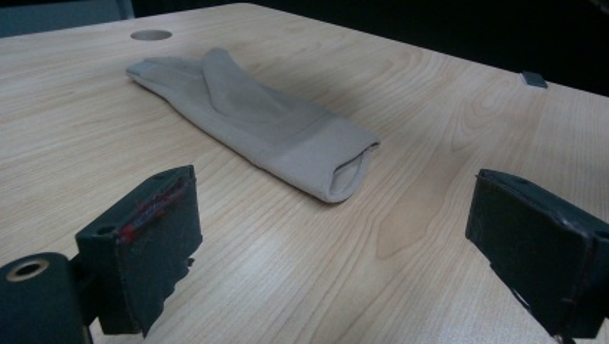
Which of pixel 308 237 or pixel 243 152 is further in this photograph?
pixel 243 152

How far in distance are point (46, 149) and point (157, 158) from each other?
7.2 cm

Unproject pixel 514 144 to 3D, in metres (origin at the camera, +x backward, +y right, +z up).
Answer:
(-0.253, 0.174, 0.023)

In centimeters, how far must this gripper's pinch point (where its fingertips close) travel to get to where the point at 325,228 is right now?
5.9

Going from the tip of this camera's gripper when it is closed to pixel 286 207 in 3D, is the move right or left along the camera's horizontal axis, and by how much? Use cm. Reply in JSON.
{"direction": "left", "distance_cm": 2.0}

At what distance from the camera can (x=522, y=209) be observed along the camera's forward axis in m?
0.075

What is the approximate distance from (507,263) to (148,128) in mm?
231

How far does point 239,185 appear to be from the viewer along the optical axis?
0.618ft

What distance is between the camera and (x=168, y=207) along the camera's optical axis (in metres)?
0.077

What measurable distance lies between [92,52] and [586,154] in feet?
1.590

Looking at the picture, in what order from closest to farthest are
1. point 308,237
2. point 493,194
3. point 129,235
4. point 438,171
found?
1. point 129,235
2. point 493,194
3. point 308,237
4. point 438,171

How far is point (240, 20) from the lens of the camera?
1.597 ft

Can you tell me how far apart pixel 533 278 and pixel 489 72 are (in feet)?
1.270

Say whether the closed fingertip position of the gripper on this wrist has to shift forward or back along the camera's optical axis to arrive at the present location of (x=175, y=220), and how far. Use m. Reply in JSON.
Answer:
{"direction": "back", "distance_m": 0.033}

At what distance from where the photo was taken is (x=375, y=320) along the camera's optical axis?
12.9 cm

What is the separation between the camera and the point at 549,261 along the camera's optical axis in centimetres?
6.8

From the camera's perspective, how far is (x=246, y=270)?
14.3 cm

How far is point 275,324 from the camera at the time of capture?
0.124 m

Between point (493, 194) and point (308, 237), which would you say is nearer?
point (493, 194)

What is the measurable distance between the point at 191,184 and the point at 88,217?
108mm

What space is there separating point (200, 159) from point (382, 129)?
14.5 centimetres

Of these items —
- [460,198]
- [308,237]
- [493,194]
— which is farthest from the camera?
[460,198]

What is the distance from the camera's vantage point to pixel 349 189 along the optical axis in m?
0.191

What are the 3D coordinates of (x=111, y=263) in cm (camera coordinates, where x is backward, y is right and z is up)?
(-6.1, -3.8, -1.8)

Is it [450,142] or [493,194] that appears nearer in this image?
[493,194]

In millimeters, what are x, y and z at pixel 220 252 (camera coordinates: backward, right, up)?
(-149, -40, -39)

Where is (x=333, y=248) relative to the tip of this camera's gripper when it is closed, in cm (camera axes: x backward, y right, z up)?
(-4.4, 0.5, -3.2)
